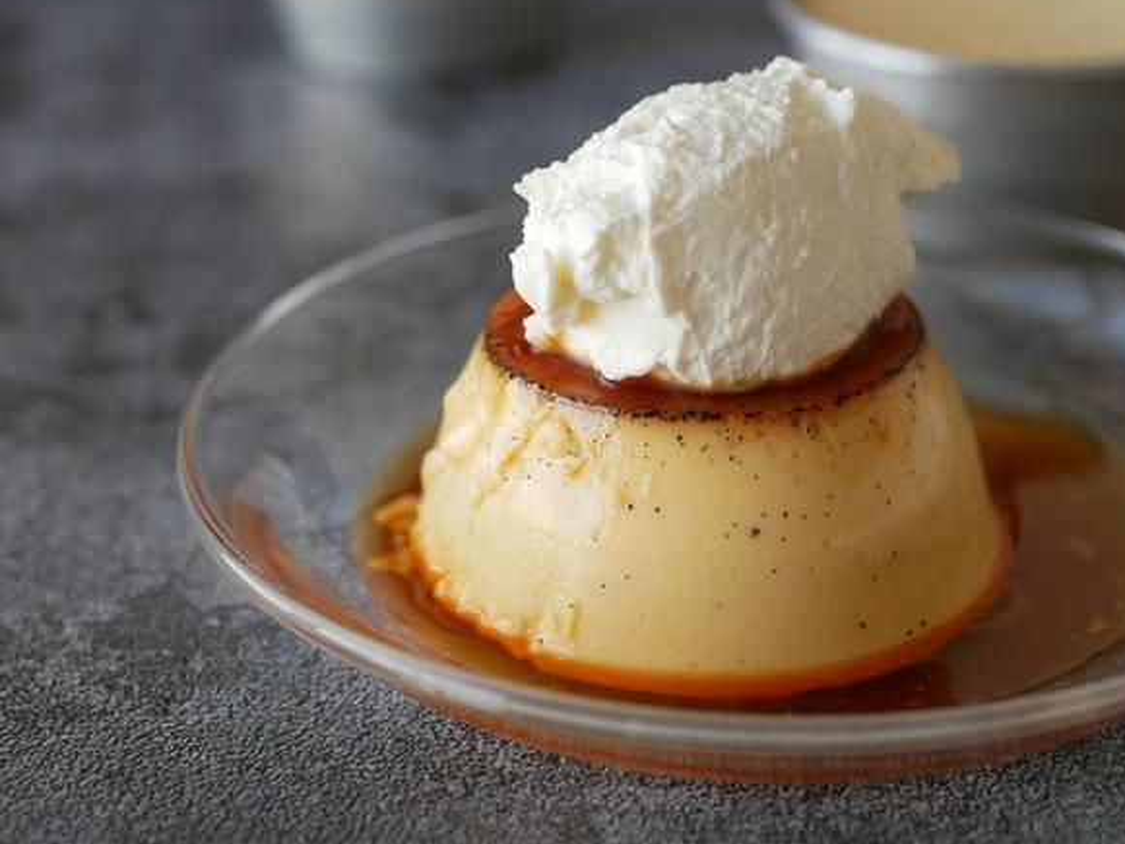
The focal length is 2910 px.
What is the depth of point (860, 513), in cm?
35.3
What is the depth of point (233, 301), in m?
0.473
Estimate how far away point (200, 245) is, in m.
0.499
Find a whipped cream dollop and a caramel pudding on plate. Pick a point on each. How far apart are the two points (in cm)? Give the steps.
Whipped cream dollop: pixel (726, 229), depth ≈ 34.2 cm
Caramel pudding on plate: pixel (712, 410), depth ≈ 34.8 cm
Offset in the image plane ≈ 2.2 cm
Depth offset = 34.8 − 34.2 = 0.6 cm
Distance = √(offset in the image plane² + depth offset²) = √(2.2² + 0.6²) = 2.3 cm
